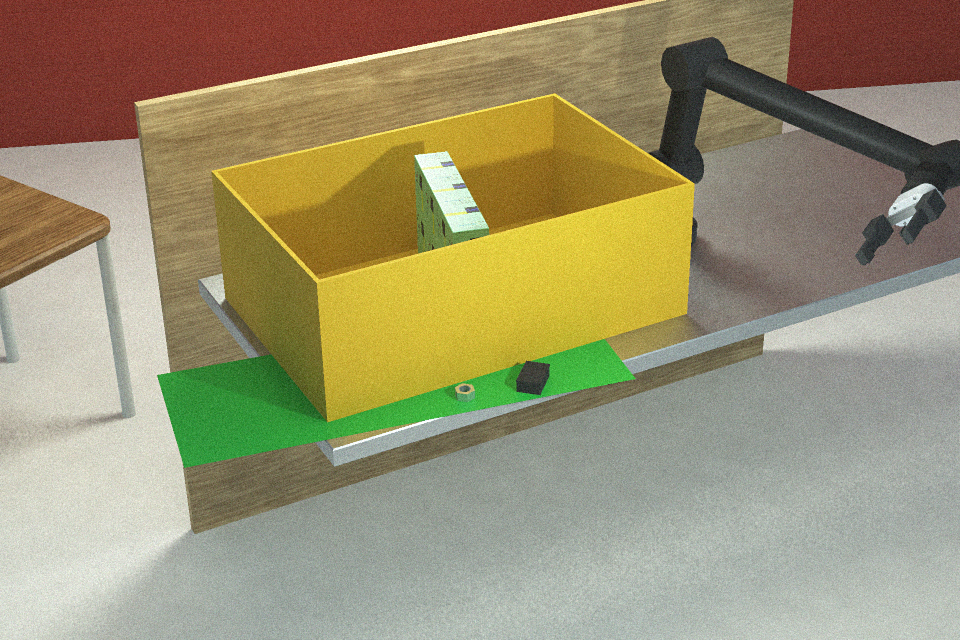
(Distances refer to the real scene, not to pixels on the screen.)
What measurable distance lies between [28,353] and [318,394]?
161.8cm

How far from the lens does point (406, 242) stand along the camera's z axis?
2611 millimetres

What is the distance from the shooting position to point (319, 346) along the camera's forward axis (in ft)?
7.022

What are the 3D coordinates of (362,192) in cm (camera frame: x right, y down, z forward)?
(-18.7, -20.3, 252.7)

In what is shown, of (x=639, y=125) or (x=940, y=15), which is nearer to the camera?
(x=639, y=125)

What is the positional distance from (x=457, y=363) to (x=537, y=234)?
8.52 inches

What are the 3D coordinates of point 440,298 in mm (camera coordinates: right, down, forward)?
(-54, -30, 2193)

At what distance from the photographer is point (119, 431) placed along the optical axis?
3.327m

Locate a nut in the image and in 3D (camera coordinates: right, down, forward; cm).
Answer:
(464,392), at (-2.2, 10.2, 222.9)

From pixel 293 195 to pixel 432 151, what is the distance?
24.3 centimetres

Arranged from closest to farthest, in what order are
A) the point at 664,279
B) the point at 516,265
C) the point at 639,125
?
the point at 516,265 → the point at 664,279 → the point at 639,125

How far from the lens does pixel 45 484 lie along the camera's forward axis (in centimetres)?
316.9

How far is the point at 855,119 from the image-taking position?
7.888 ft

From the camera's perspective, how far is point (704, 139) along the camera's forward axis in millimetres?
3189

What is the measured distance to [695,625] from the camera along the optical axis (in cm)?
278.0

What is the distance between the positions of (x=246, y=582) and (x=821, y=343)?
1446mm

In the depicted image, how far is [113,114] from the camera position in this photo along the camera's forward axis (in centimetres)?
458.8

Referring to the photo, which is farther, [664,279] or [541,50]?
[541,50]
